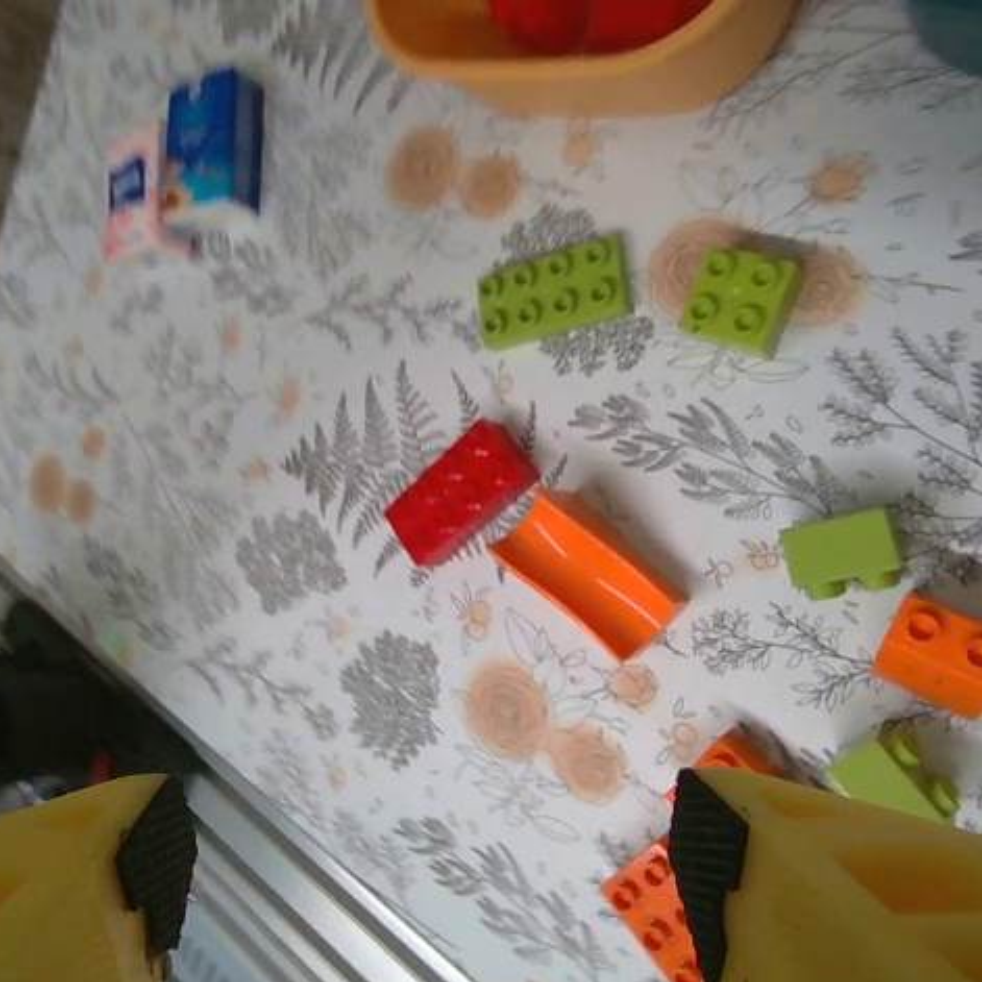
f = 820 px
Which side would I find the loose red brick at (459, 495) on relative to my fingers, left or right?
right

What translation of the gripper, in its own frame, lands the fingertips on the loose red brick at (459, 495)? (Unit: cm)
1.6 centimetres to the right / 7.1 centimetres down / 24.1 centimetres forward

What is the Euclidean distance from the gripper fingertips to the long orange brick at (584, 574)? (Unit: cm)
roughly 22.3 centimetres

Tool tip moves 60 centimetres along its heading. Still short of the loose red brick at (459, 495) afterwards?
no

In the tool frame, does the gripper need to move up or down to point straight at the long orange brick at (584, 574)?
down

